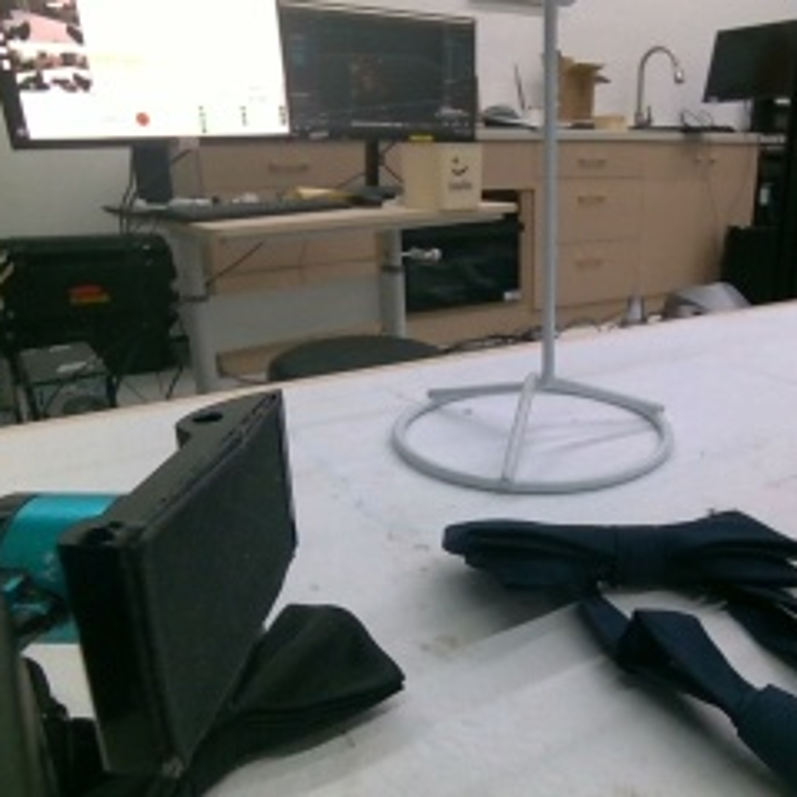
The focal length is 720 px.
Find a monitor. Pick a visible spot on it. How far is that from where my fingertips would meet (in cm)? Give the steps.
Where the fingertips would meet: pixel (563, 445), depth ≈ 11.4 cm
Monitor: pixel (380, 64), depth ≈ 185.8 cm
Ahead = object depth - fingertip depth = 185.8 - 11.4 = 174.4 cm
Right of the fingertips ≈ -32.5 cm
Down from the fingertips ≈ -87.0 cm
Total distance = √(ahead² + right² + down²) = √(174.4² + (-32.5)² + (-87.0)²) = 197.6 cm
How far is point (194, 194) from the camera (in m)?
2.368
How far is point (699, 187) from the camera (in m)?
3.302
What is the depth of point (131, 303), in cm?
250.3
